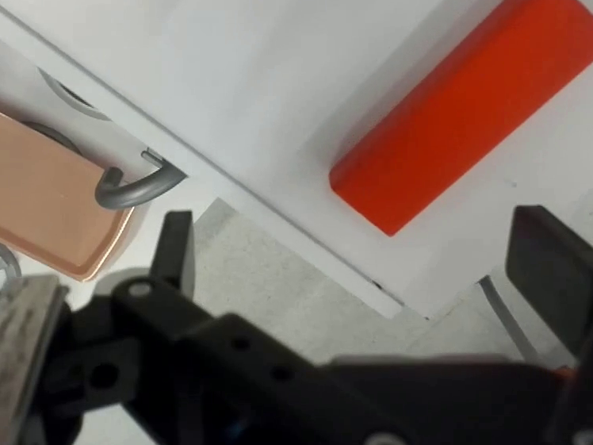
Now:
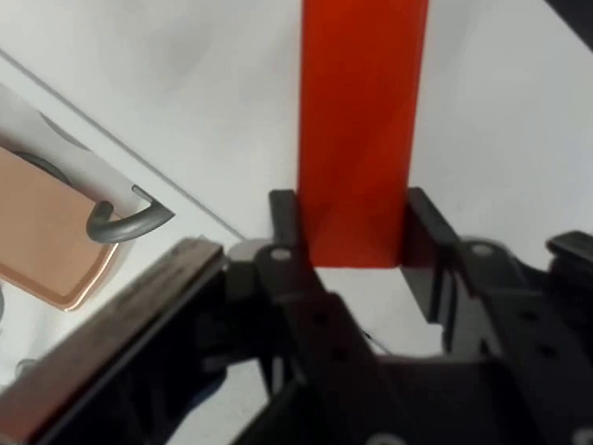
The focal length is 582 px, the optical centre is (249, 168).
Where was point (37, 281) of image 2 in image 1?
[52, 252]
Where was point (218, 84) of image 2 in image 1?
[209, 16]
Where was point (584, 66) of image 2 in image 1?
out of view
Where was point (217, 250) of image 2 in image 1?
moved
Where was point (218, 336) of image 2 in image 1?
on the gripper
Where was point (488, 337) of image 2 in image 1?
on the gripper
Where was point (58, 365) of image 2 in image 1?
on the gripper
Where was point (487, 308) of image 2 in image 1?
on the gripper
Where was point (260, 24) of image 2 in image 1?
out of view
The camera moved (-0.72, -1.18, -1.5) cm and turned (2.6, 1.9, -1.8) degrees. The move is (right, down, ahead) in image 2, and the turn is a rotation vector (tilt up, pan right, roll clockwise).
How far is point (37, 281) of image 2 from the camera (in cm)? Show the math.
In image 1: (52, 252)
Lens distortion: small
Corrected for the turn = (52, 252) rotated by (-2.6, -1.9, 1.8) degrees = (26, 274)
Disparity in x = 26 − 37 = -11 px
Pixels from centre = 26 − 249 = -223 px
Depth = (focal length × move right − pixels from centre × move ahead) ÷ disparity = (582 × (-0.72) − (-223) × (-1.5)) ÷ (-11) = (-419.04 − 334.5) ÷ (-11) = -753.54 ÷ (-11) = 68.5 cm
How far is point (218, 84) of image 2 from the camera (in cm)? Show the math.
In image 1: (209, 16)
Lens distortion: small
Corrected for the turn = (209, 16) rotated by (-2.6, -1.9, 1.8) degrees = (194, 42)
Disparity in y = 42 − 84 = -42 px
Pixels from centre = 42 − 168 = -126 px
Depth = (focal length × move down − pixels from centre × move ahead) ÷ disparity = (582 × (-1.18) − (-126) × (-1.5)) ÷ (-42) = (-686.76 − 189) ÷ (-42) = -875.76 ÷ (-42) = 20.9 cm
